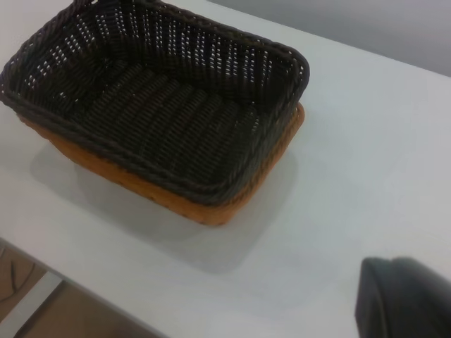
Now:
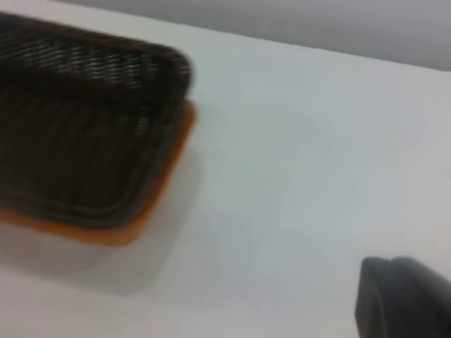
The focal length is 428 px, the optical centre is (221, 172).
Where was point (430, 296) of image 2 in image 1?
on the gripper
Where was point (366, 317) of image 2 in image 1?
on the gripper
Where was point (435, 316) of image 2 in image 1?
on the gripper
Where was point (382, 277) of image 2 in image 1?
on the gripper
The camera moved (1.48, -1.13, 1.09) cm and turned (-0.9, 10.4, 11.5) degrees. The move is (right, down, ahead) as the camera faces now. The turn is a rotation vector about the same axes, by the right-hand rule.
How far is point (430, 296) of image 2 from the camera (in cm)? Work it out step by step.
Match in image 1: it moves with the camera, so can't triangulate
Depth ~ 10.2 cm
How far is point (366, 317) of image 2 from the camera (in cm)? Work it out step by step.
Match in image 1: it moves with the camera, so can't triangulate
Depth ~ 11.7 cm
